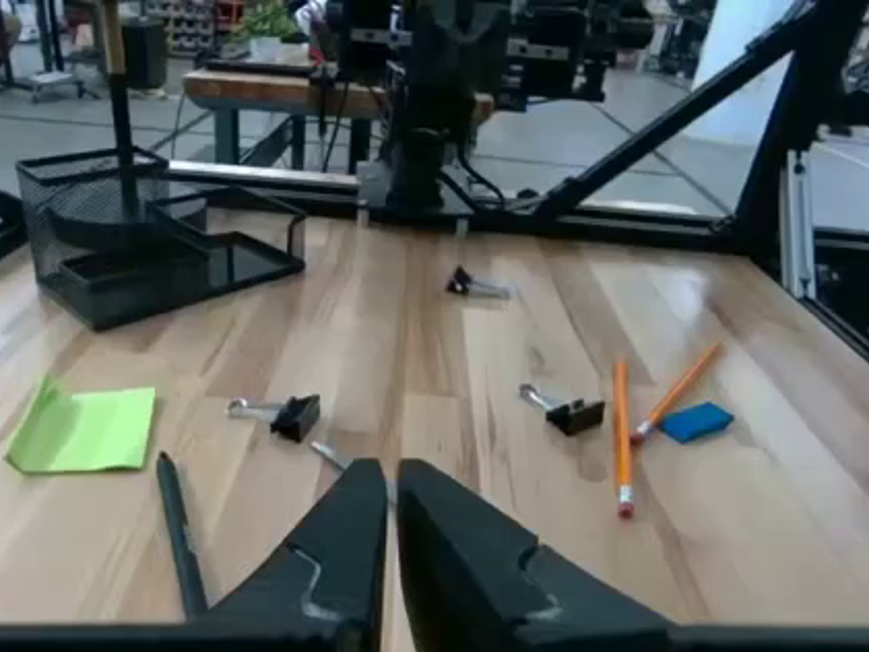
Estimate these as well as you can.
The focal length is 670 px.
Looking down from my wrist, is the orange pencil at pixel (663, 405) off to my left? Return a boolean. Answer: False
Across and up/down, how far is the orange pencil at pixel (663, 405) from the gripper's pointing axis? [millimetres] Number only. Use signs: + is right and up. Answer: (203, -113)
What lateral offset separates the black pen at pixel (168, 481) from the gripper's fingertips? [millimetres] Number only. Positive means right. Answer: -101
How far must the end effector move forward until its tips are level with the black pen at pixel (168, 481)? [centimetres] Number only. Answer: 21.3
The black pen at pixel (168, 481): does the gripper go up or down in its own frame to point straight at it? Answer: down
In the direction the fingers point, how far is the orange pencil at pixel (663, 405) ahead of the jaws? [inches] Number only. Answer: 12.3
